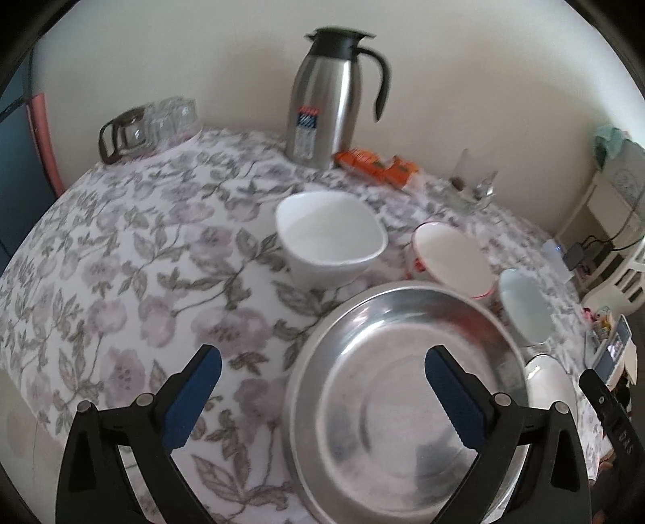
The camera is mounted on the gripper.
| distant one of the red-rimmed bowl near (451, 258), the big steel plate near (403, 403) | the red-rimmed bowl |
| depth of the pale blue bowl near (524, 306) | 269 mm |
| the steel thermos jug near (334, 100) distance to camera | 331 mm |
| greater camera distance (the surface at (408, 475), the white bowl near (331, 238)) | the white bowl near (331, 238) |
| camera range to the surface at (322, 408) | 169 mm |
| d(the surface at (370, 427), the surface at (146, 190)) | 472 mm |
